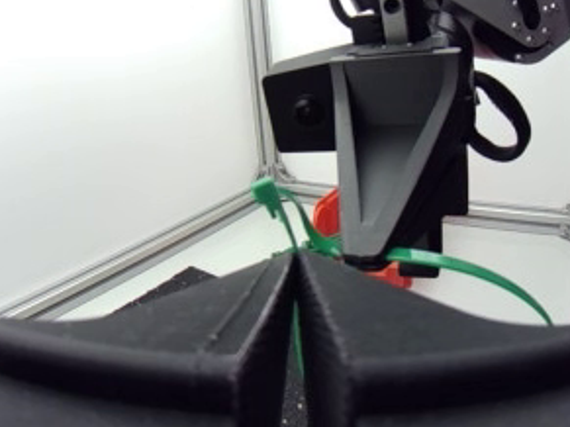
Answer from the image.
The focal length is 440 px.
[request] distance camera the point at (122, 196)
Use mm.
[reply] Depth: 757 mm.
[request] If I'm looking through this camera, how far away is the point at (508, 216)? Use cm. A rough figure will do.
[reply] 76 cm.
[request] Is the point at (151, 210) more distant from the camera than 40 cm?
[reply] yep
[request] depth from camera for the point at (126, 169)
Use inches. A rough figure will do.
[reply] About 30 in from the camera.
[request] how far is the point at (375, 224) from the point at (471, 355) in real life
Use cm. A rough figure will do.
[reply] Around 7 cm.
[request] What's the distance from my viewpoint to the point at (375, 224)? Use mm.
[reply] It's roughly 115 mm from the lens.
